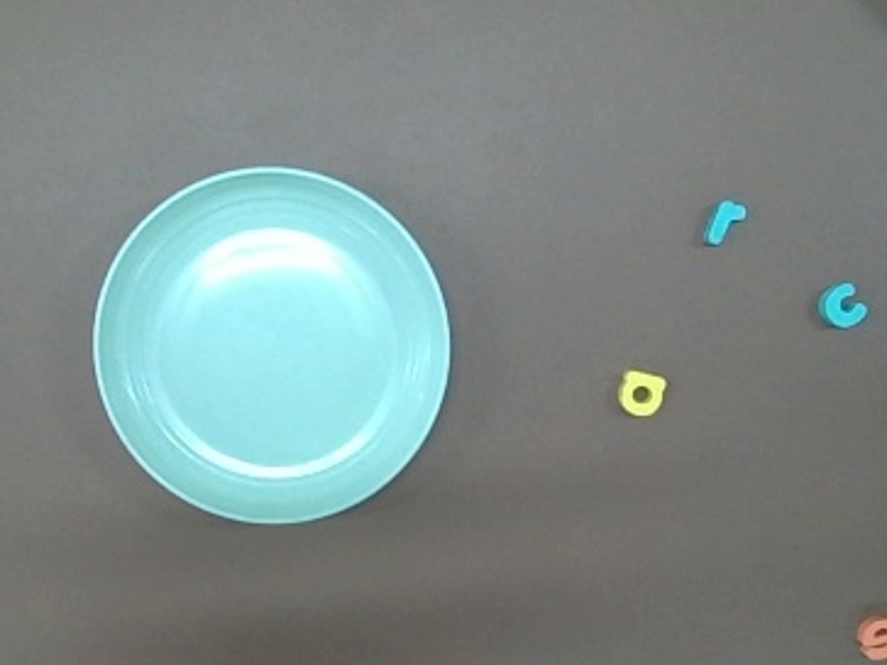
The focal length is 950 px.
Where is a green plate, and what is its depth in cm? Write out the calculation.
Location: (270, 326)
Endpoints: (94, 345), (448, 345)
Span in pixels = 448 - 94 = 354 px
Real span ≈ 19.7 cm
Depth = focal length * real span / span in pixels = 950 * 19.7 / 354 = 52.9 cm
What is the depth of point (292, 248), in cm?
53.7
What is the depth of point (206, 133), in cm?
53.2
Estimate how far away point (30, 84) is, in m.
0.526
